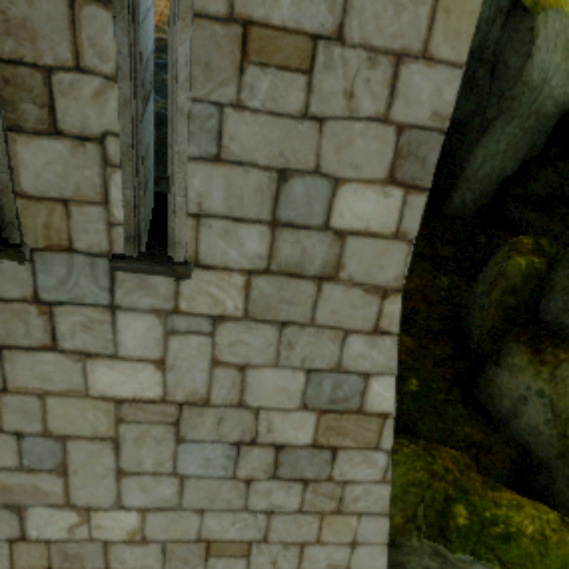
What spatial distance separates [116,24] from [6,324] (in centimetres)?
201

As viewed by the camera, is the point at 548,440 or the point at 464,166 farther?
the point at 464,166

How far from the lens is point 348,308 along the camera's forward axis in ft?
14.6

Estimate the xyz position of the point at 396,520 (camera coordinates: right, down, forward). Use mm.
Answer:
(1387, 2913, 7392)

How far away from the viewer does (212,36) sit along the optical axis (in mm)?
3574

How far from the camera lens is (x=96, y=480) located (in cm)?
492

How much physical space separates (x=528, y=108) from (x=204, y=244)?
1214 cm

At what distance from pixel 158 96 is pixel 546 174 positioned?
10423mm

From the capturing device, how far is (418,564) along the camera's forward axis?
284 inches

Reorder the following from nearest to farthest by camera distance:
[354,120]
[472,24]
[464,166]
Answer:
[472,24]
[354,120]
[464,166]

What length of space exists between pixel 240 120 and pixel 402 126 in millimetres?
916

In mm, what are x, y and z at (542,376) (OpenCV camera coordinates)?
(3783, 1358, 8877)

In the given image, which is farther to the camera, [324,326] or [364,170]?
[324,326]

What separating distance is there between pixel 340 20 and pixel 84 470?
11.7ft

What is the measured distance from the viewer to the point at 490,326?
10107 mm

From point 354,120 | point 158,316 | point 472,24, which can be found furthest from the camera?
point 158,316

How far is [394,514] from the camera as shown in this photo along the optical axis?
24.5ft

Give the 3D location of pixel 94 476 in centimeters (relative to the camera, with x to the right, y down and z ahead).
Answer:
(-143, 150, 491)

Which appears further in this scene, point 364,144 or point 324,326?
point 324,326

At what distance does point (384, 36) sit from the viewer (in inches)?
141

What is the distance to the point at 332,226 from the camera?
4.15 metres

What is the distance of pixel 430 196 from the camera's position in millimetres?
15531

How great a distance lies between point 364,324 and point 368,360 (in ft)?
0.99
